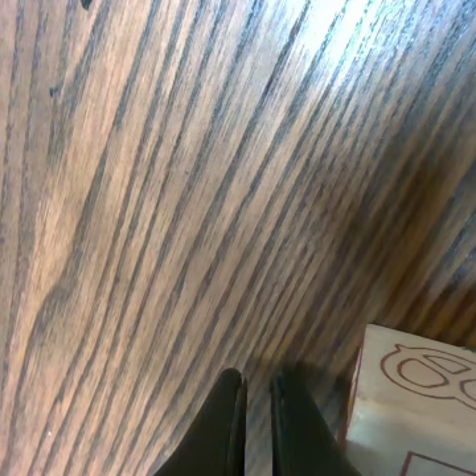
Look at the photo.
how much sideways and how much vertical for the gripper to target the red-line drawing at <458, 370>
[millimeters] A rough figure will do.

37 mm to the right and 18 mm up

